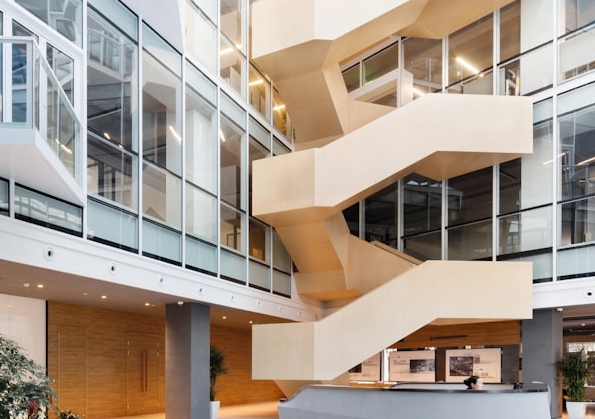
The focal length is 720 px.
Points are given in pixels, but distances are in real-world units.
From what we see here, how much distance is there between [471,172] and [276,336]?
7.84m

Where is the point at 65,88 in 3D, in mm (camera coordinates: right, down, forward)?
(-4077, -2129, 12583)

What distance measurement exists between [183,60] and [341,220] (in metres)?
7.63

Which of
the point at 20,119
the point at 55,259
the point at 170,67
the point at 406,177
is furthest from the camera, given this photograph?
the point at 406,177

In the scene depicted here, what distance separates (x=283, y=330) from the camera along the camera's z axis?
2044cm

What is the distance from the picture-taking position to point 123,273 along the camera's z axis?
15.1 meters

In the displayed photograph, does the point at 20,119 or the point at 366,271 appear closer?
the point at 20,119

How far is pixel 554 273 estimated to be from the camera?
1954 cm

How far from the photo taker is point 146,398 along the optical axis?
22916 mm

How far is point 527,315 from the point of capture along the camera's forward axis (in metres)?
19.6

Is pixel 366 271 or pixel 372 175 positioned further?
pixel 366 271

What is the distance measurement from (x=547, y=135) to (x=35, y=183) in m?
14.1

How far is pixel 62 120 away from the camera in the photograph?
1142 cm

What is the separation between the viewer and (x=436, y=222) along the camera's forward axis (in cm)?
2344

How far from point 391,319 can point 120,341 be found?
829cm

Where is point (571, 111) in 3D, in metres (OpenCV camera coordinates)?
(7.49, -2.69, 19.70)

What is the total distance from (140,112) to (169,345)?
6614mm

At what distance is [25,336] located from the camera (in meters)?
18.0

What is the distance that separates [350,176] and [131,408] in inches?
383

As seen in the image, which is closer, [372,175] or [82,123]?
[82,123]

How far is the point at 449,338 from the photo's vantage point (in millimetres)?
23937

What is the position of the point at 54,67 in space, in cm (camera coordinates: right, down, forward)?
(-423, -248, 1246)

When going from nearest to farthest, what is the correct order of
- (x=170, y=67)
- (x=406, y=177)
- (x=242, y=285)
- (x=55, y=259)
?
(x=55, y=259) < (x=170, y=67) < (x=242, y=285) < (x=406, y=177)
